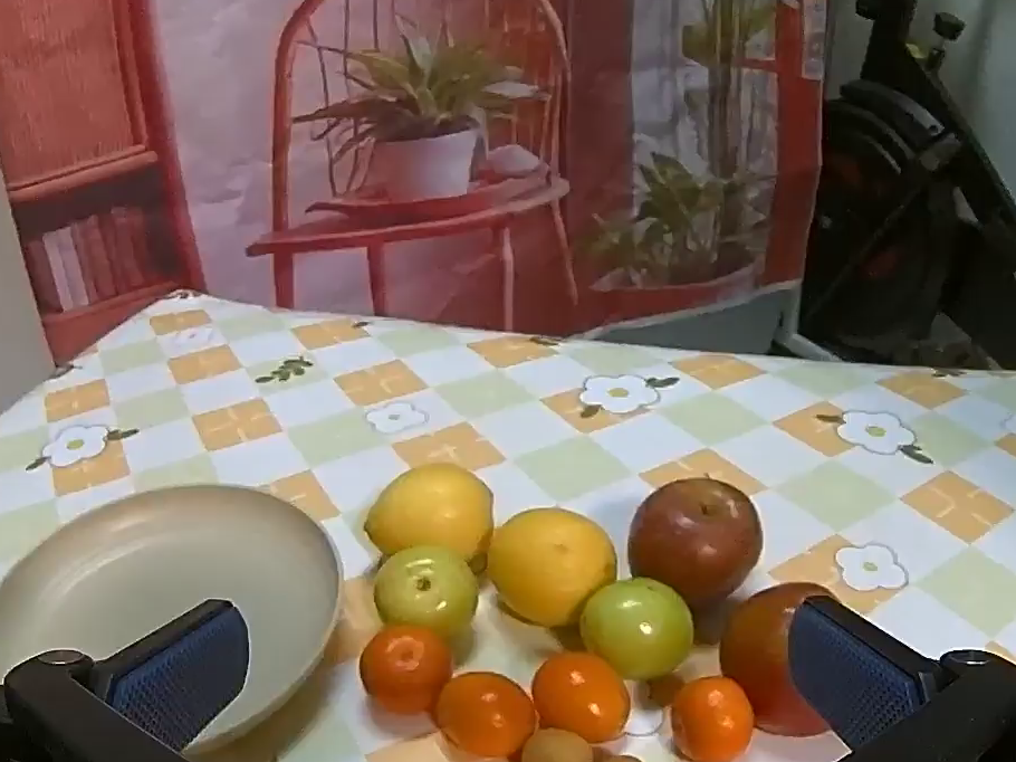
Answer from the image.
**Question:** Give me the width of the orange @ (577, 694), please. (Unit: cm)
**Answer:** Approximately 4 centimetres.

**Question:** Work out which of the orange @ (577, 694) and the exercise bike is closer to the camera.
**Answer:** The orange.

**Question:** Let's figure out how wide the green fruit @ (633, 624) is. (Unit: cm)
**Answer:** Approximately 5 centimetres.

